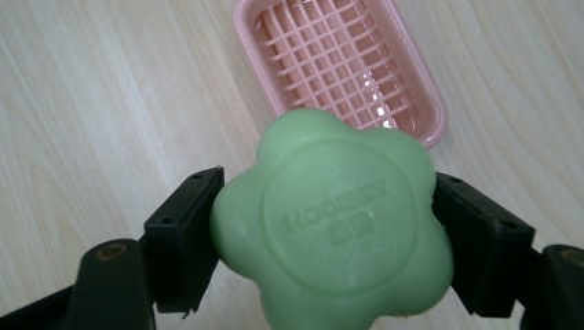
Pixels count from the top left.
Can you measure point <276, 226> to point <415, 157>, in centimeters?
4.1 centimeters

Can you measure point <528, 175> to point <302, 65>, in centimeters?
16.1 centimeters

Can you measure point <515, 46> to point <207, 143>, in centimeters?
21.0 centimeters

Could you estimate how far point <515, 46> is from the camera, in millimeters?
193 millimeters

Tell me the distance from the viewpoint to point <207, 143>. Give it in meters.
0.189 meters

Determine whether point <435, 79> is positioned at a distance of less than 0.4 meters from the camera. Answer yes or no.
Yes

